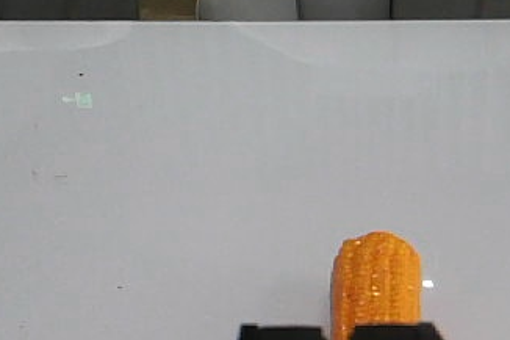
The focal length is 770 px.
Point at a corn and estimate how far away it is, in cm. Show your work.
Pixel: (377, 267)
Edges: (332, 300), (418, 300)
Size in the image = 418 - 332 = 86 px
Actual size ≈ 4.0 cm
Depth = focal length × actual size / size in the image = 770 × 4.0 / 86 = 35.8 cm
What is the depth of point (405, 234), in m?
0.481
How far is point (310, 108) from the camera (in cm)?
66.4
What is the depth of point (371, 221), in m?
0.495
